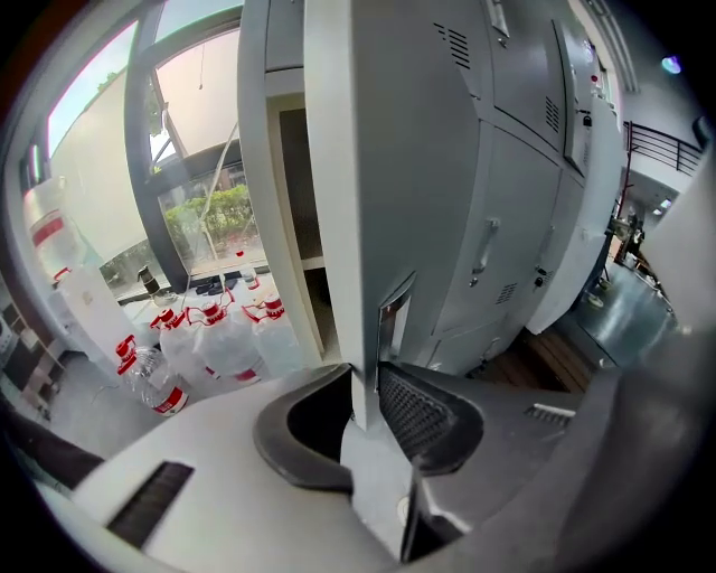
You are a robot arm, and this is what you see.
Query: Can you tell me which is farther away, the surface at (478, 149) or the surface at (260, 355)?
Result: The surface at (260, 355).
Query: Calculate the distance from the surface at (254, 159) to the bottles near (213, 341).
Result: 26.6 inches.
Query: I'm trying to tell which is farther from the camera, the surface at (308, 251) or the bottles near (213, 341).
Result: The bottles near (213, 341).
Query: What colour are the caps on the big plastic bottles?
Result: The caps are red.
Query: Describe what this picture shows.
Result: A fisheye view shows a gripper with two dark-padded fingers in front of grey metal lockers, with large clear plastic bottles by a window on the left.
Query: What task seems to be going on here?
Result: The gripper seems to be opening or closing a locker door.
